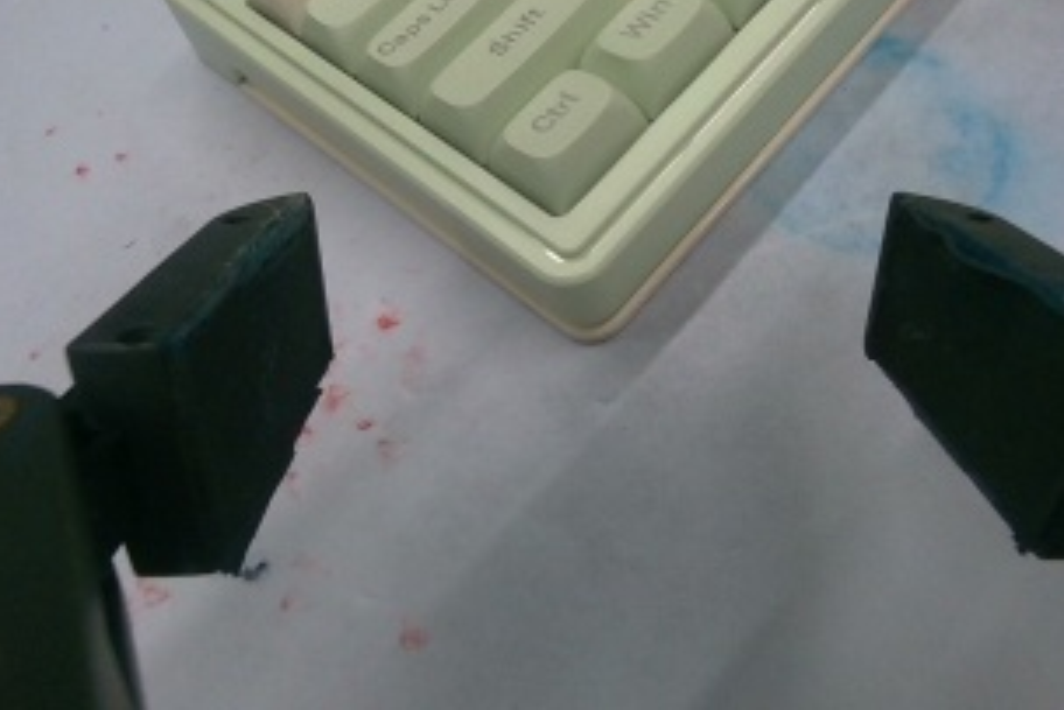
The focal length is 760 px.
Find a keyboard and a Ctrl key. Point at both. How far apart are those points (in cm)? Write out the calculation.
Keyboard: at (551, 40), depth ≈ 13.1 cm
Ctrl key: at (568, 138), depth ≈ 12.1 cm
Offset in the image plane ≈ 1.9 cm
Depth offset = 13.1 - 12.1 = 1.0 cm
Distance = √(offset in the image plane² + depth offset²) = √(1.9² + 1.0²) = 2.1 cm
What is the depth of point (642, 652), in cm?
11.0
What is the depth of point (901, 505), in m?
0.110
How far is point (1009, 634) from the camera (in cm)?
10.0
